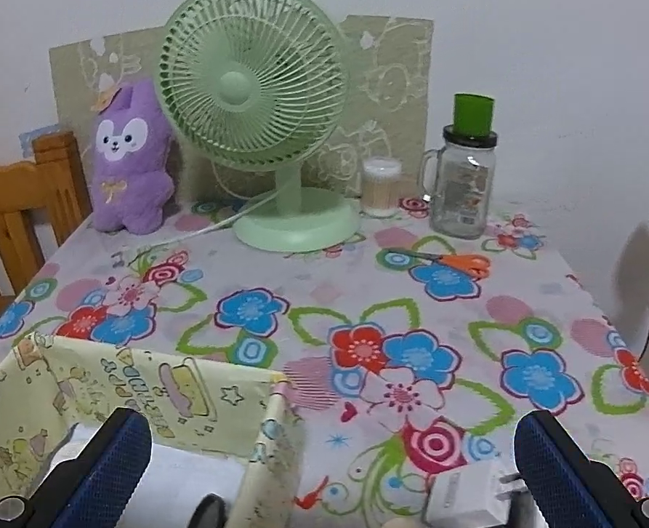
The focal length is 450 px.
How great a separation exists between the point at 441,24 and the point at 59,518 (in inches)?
26.87

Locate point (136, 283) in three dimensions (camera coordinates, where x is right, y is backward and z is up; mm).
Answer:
(-222, -496, -21)

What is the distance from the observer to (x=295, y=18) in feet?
1.264

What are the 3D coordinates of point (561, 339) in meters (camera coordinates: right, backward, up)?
(0.240, -0.404, -0.074)

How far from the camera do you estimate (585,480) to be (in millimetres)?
72

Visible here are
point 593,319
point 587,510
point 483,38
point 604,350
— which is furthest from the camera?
point 483,38

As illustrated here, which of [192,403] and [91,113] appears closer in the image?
[192,403]

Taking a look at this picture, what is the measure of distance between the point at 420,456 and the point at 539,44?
2.013 feet

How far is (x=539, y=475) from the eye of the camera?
8.9 cm

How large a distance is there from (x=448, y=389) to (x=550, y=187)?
0.505 metres

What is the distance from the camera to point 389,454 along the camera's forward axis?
0.303 m

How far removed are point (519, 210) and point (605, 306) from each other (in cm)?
37.9

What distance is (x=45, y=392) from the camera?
0.894ft

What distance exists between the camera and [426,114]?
0.645 metres

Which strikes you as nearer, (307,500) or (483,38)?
(307,500)

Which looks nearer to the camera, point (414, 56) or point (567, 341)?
point (567, 341)

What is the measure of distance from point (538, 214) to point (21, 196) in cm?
90.9

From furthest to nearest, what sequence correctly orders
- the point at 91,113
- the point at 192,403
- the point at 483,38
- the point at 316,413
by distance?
the point at 91,113 → the point at 483,38 → the point at 316,413 → the point at 192,403

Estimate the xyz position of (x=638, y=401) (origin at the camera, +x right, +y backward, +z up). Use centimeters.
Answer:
(28.8, -32.2, -12.3)

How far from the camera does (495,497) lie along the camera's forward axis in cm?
22.3

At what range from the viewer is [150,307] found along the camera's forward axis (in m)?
0.459

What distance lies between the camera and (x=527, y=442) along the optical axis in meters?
0.099

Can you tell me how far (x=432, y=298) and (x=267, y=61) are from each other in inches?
11.66
